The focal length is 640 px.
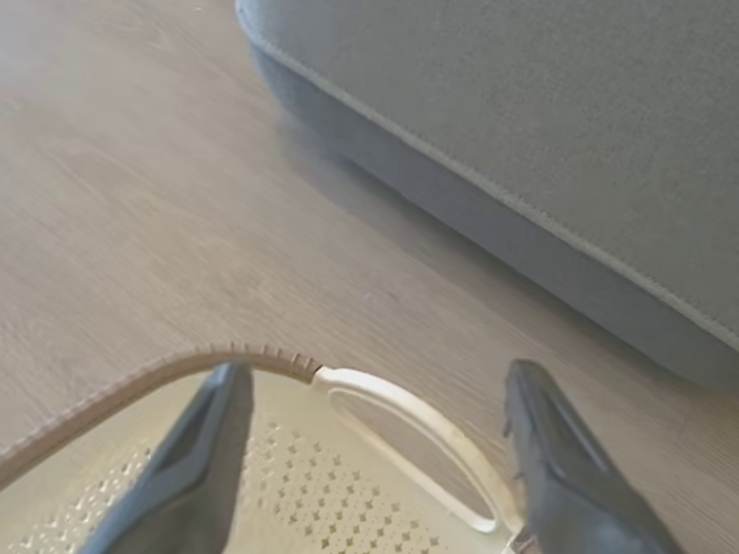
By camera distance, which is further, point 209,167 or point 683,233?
point 209,167

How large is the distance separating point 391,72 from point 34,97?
368 millimetres

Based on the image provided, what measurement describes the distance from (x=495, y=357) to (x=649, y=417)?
0.137m

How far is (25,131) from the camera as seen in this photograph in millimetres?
594

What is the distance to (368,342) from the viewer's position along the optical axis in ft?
1.682

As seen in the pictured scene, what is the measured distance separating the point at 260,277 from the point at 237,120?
0.205m

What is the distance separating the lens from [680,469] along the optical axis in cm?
48.8

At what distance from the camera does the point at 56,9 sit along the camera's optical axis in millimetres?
724

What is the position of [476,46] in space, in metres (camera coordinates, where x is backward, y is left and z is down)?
(-0.423, -0.070, -0.151)

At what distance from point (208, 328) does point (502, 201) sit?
0.790 feet

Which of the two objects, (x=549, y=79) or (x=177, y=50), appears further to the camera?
(x=177, y=50)

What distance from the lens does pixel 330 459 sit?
33.3 centimetres

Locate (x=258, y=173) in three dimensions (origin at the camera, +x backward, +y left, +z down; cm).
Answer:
(-61.3, 10.5, -9.7)

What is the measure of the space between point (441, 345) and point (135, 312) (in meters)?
0.240

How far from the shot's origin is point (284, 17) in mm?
506

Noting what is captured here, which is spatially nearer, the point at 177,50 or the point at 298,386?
the point at 298,386

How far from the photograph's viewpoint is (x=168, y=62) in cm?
70.0

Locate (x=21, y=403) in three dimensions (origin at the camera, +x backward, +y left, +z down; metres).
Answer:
(-0.429, 0.231, 0.084)

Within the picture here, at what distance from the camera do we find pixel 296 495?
1.223 feet

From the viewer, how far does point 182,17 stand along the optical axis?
0.756 meters

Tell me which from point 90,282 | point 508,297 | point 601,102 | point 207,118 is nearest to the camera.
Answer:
point 601,102

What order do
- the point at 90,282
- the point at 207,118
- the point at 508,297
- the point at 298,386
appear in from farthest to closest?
the point at 207,118, the point at 508,297, the point at 90,282, the point at 298,386

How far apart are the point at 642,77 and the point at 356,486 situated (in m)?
0.282
